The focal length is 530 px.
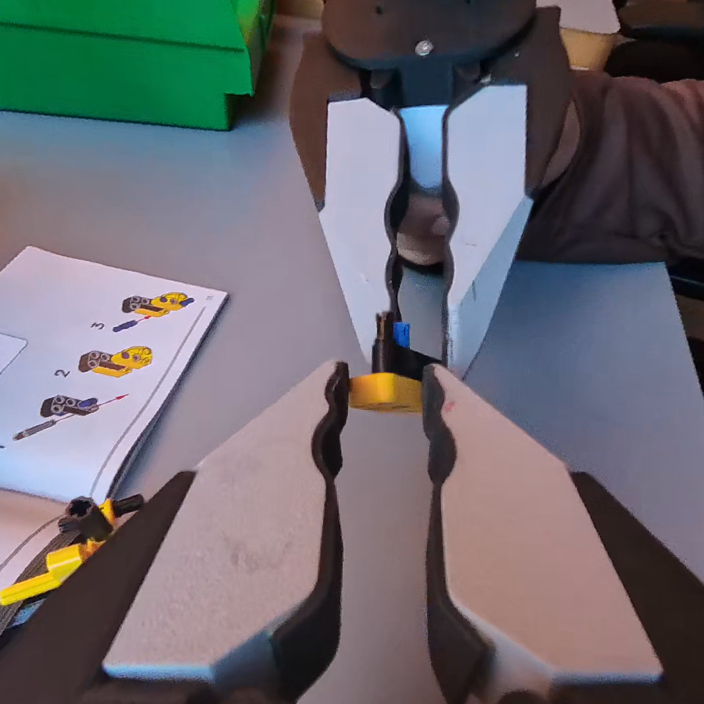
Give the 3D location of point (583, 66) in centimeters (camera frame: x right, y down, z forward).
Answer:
(20.6, -24.5, 48.8)

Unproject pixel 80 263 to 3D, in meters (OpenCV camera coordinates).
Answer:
(-0.131, -0.041, 0.278)

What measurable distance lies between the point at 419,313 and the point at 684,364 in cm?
13.7

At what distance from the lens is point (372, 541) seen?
190mm

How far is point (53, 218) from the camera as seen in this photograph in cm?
30.2

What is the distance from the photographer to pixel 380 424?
0.737ft

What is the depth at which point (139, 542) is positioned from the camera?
8.0 centimetres

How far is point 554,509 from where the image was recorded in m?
0.082

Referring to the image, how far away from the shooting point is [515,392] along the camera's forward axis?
0.792ft

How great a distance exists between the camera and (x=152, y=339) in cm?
24.7

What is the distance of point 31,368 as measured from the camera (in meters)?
0.231

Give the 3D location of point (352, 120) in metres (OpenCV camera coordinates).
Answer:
(0.001, -0.075, 0.188)

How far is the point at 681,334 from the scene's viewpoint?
27.3 centimetres
